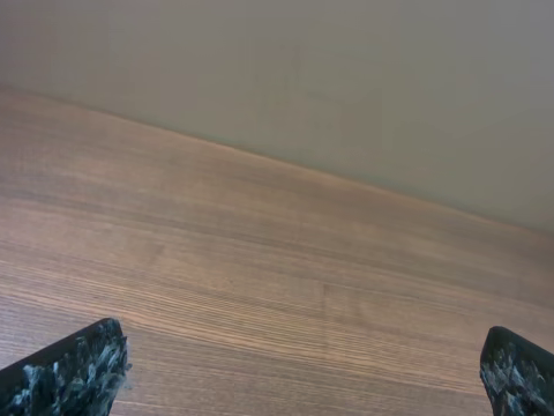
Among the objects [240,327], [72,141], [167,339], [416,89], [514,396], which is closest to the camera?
[514,396]

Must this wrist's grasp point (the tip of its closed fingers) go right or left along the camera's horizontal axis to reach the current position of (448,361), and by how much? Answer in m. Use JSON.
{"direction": "right", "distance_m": 0.152}

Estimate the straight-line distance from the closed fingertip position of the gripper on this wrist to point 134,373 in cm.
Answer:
20.8

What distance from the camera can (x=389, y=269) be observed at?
1.429 ft

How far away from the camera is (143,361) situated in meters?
0.268

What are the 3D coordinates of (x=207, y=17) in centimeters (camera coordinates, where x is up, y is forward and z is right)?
(26.8, 53.7, -9.7)

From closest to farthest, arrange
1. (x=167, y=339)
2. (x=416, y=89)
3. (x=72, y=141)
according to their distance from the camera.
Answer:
1. (x=167, y=339)
2. (x=72, y=141)
3. (x=416, y=89)

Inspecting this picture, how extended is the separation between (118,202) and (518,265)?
21.64 inches

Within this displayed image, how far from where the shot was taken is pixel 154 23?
1.788ft

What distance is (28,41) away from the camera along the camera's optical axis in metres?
0.566

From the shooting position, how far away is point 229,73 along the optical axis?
0.575 m

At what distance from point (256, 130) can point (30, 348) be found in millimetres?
441

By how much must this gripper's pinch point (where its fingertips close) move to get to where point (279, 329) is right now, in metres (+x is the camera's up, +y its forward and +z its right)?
(-0.070, 0.225, -0.004)

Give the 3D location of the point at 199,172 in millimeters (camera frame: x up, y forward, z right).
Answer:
(48, 519, -104)

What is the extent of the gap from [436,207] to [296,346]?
16.93 inches

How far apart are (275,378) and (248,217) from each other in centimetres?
21.2

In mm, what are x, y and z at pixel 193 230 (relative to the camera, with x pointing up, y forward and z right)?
(-24, 409, -88)

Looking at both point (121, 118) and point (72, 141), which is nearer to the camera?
point (72, 141)

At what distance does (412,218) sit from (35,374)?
55.9 cm

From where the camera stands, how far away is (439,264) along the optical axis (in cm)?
47.4

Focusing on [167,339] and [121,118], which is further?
[121,118]

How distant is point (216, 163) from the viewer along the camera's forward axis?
557mm

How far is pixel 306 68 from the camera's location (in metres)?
0.563

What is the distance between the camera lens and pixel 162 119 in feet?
2.027

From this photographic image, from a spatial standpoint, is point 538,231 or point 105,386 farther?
point 538,231

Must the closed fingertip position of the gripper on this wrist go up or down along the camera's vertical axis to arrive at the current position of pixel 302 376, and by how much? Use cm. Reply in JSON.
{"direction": "down", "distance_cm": 9.5}

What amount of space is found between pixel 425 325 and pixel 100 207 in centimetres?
35.4
